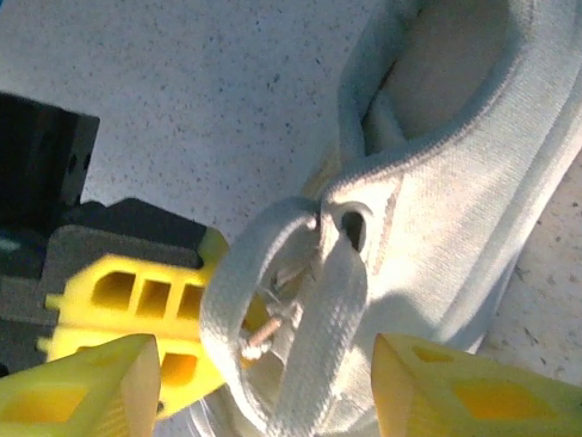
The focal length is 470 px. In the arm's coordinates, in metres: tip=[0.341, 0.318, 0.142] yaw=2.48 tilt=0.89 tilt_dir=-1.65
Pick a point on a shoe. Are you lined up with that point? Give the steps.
Shoe: at (466, 131)
Spot straight below the gripper: (350, 341)
Error right in the image ≈ 0.035 m
Error up in the image ≈ 0.055 m
Image right, in the arm's axes = (cos(yaw), sin(yaw)) = (cos(2.48), sin(2.48)) = (-0.789, 0.614)
Image up, in the arm's axes = (-sin(yaw), cos(yaw)) = (-0.614, -0.789)
Move = error right * image right + error up * image up = 0.035 * (-0.789, 0.614) + 0.055 * (-0.614, -0.789) = (-0.061, -0.022) m
Goal = tip + move = (0.341, 0.318) + (-0.061, -0.022) = (0.280, 0.296) m
Distance to move = sqrt((-0.061)^2 + (-0.022)^2) = 0.065 m
Lined up (within 0.02 m)? 0.065 >= 0.02, so no
